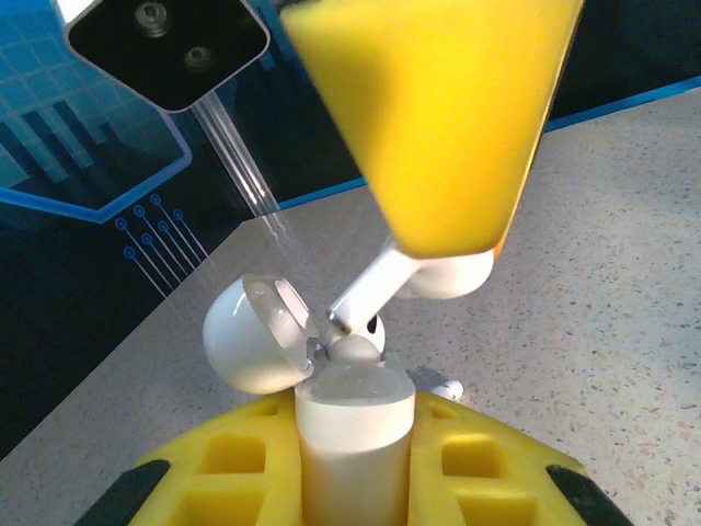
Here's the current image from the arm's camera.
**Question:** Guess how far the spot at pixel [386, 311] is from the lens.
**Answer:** 37.1 cm

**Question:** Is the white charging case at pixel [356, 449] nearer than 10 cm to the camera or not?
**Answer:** yes

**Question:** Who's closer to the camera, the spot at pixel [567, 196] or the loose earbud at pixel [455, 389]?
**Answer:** the loose earbud at pixel [455, 389]

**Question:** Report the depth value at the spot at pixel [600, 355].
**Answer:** 24.3 cm

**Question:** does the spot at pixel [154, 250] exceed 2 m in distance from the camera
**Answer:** no

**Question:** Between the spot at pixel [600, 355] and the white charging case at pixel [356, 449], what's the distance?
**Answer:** 23.0 cm

